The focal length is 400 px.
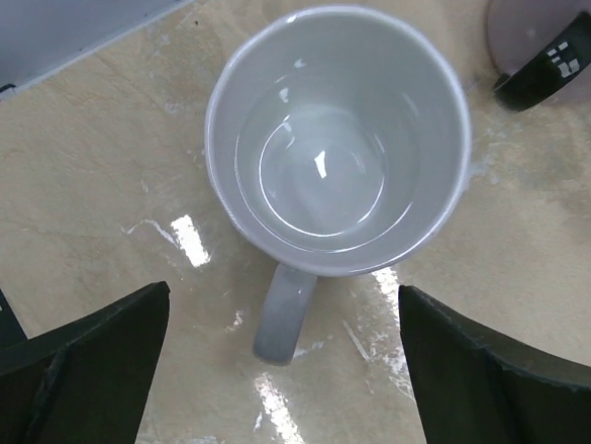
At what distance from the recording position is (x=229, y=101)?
137 millimetres

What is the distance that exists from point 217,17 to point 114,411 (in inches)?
7.86

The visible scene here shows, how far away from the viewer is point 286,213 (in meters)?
0.214

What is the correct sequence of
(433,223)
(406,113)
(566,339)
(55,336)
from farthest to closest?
(566,339)
(406,113)
(433,223)
(55,336)

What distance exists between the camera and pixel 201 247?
216mm

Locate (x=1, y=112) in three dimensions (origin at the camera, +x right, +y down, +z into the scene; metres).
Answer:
(-0.163, -0.060, 0.220)

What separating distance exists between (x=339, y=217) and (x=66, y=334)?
0.143 metres

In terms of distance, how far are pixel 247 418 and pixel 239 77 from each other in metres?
0.175

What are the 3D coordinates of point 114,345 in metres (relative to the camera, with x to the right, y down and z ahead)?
(-0.049, 0.033, 0.106)

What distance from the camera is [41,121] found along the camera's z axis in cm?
21.9

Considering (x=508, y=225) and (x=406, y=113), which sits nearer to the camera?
(x=406, y=113)

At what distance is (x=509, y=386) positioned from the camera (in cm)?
7.0

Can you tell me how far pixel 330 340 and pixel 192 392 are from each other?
3.21 inches

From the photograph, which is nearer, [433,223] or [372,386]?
[433,223]

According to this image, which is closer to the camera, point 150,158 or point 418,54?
point 418,54

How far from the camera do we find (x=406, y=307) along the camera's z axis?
13.7cm

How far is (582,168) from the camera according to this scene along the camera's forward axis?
0.215 m

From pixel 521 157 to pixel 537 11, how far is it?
79mm

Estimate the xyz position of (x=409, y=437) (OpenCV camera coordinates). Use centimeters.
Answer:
(6.3, 11.9, 21.2)

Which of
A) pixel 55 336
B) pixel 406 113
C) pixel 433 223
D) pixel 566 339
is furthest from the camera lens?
pixel 566 339

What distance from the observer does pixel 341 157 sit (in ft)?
0.702

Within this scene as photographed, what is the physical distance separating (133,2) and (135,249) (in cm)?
13.7

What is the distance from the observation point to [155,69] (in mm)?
219
